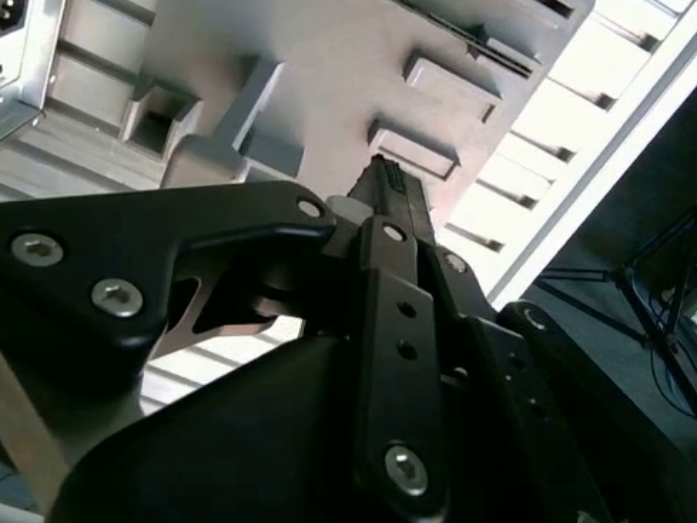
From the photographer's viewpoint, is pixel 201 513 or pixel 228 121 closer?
pixel 201 513

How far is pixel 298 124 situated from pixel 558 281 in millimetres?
1146

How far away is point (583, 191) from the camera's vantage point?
1.227 ft

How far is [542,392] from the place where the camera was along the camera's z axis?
9.2cm

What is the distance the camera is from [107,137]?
36.5 centimetres

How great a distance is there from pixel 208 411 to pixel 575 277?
137.3 centimetres

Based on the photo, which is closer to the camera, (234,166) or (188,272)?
(188,272)

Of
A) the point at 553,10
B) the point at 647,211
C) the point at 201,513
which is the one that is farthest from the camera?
the point at 647,211

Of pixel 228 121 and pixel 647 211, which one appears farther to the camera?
pixel 647 211

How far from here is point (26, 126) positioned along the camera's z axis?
0.334 m

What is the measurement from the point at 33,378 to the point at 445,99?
292mm

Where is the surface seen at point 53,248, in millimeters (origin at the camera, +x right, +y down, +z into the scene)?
(-42, -2, 79)

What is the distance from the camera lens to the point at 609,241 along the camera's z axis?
1353mm

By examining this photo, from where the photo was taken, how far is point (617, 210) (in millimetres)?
1303

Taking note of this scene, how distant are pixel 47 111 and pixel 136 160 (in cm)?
6.2

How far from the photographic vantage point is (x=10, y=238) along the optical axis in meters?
0.077

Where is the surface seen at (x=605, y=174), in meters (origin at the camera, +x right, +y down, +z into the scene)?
(0.168, -0.057, 0.366)

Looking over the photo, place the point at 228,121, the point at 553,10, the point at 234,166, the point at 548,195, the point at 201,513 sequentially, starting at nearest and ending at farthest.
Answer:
1. the point at 201,513
2. the point at 234,166
3. the point at 228,121
4. the point at 553,10
5. the point at 548,195

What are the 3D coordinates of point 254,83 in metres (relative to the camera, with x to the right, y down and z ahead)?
(-0.049, -0.094, 0.292)

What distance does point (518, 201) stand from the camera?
38.4 cm

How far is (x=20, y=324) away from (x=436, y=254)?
0.083 m

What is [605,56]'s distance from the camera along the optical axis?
1.059 ft
